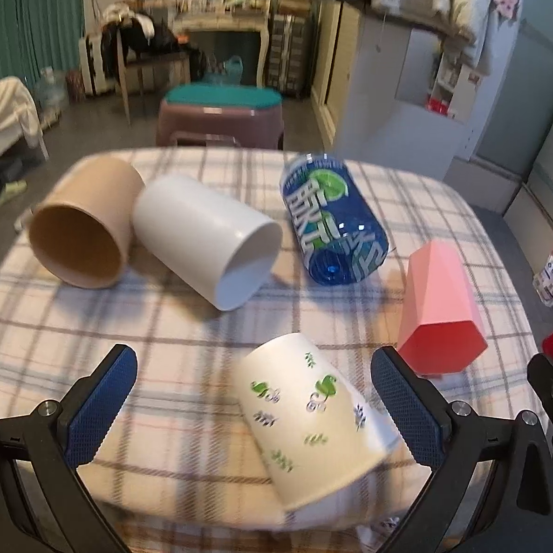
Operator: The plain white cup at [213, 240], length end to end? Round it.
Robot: 12cm
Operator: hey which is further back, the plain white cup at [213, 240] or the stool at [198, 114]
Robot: The stool
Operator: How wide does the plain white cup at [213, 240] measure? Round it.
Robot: 6cm
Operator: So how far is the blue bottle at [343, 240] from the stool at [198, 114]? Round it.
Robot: 58cm
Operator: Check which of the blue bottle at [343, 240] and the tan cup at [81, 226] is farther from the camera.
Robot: The tan cup
